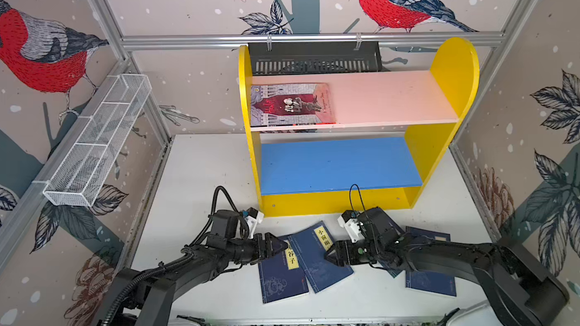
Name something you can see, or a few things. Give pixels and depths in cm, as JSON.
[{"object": "red illustrated book", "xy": [272, 105], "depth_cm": 72.1}, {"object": "yellow shelf with coloured boards", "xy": [390, 130], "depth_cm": 125.6}, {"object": "white wire mesh basket", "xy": [112, 115], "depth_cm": 85.7}]
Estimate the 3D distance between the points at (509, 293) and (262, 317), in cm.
58.7
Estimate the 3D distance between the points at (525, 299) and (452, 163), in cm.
77.2
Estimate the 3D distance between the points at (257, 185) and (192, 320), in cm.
36.0
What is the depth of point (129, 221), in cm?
102.6
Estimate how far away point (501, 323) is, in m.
0.478
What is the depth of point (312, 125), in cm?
68.5
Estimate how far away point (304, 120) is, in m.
0.691
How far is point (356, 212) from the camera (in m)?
0.836
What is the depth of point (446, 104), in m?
0.739
